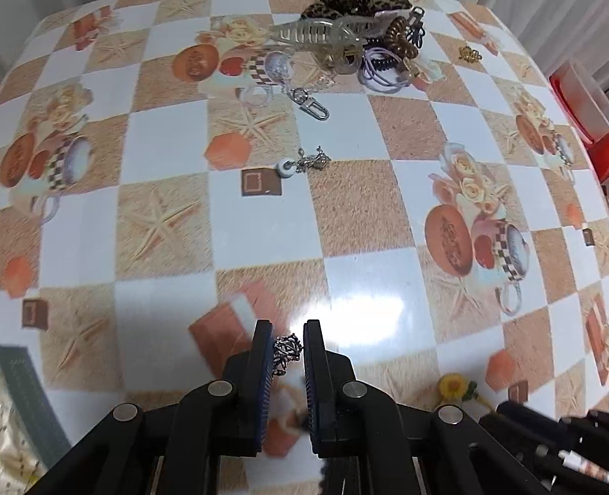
Of the gold trinket located at (470, 54) and the silver keychain clasp located at (311, 104), the more distant from the viewpoint is the gold trinket.
Of the spot at pixel (252, 378) and the white bead located at (285, 168), the one farther from the camera is the white bead located at (285, 168).
In this image, the depth of the spot at pixel (341, 325) is roughly 6.8 inches.
The spot at pixel (193, 78) lies at roughly 8.3 inches from the camera.
Seen from the camera, the spot at pixel (328, 30) lies at a depth of 8.5 inches.
The estimated depth of the spot at pixel (483, 285) from the camera is 7.7 inches.
The range from the camera to the spot at pixel (147, 294) is 6.3 inches.
The distance from the camera to the spot at pixel (460, 112) is 9.7 inches.
